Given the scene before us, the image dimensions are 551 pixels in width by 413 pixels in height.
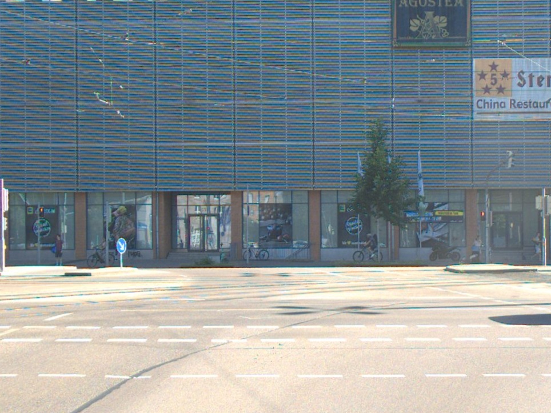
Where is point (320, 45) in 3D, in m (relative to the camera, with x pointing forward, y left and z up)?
(62.90, -3.09, 10.42)

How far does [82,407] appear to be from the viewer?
825cm

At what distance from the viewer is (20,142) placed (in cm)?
6502

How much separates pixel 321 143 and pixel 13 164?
2102 cm

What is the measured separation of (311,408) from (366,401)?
64 centimetres

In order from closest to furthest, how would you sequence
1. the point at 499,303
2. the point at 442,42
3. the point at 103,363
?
the point at 103,363, the point at 499,303, the point at 442,42

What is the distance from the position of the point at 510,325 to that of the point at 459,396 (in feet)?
20.9

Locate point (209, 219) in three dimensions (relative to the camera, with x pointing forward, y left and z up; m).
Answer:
(66.20, 4.64, -0.89)

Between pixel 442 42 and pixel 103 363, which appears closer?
pixel 103 363

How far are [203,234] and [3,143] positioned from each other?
14674mm

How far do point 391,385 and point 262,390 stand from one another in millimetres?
1354

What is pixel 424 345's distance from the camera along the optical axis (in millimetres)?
12655

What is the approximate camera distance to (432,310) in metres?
17.3

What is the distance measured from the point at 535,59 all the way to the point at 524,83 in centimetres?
178

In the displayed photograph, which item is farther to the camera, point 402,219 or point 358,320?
point 402,219

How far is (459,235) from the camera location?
62.2 meters

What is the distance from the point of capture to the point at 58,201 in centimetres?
6550

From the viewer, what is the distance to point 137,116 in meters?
64.2

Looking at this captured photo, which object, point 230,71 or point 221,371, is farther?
point 230,71

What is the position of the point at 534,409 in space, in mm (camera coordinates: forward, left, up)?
(8115, -2336, -1745)

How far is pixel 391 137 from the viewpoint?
204 feet

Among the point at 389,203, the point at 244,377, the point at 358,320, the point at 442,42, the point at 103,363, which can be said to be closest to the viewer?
the point at 244,377

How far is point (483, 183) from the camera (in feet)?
202
